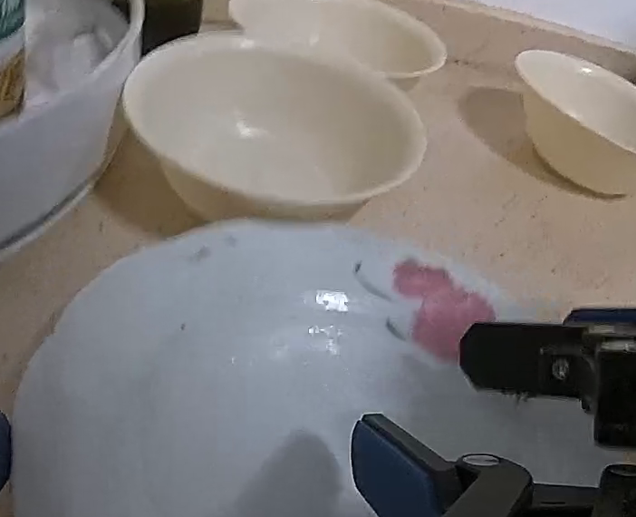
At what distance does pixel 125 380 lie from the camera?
13.9 centimetres

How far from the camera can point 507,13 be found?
1.469 ft

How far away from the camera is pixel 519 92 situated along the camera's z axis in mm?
444

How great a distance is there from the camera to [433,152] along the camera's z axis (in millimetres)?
347

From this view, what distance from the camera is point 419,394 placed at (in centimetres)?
17.3

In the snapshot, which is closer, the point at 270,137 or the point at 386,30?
the point at 270,137

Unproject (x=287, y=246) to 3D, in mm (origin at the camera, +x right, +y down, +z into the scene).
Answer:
(-8, -3, 180)

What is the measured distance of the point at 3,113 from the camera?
21.0cm

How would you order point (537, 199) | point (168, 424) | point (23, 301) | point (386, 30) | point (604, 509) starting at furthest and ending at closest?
1. point (386, 30)
2. point (537, 199)
3. point (23, 301)
4. point (168, 424)
5. point (604, 509)

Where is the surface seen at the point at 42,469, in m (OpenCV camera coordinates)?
(-0.052, 0.041, 0.118)

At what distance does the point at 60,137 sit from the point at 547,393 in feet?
0.544

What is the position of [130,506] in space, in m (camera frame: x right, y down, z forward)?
(-0.035, 0.048, 0.120)

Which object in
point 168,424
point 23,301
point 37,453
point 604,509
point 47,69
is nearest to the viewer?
point 604,509

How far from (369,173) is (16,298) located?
5.60 inches

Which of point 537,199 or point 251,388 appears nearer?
point 251,388

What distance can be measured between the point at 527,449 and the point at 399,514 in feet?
0.218

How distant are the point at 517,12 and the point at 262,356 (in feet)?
1.273

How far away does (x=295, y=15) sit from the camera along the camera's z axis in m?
0.367

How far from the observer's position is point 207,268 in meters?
0.168

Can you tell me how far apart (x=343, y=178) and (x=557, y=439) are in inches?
5.77

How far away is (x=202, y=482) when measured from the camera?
13.7 centimetres

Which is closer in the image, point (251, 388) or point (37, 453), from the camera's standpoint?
point (37, 453)

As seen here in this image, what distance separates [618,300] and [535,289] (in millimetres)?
46
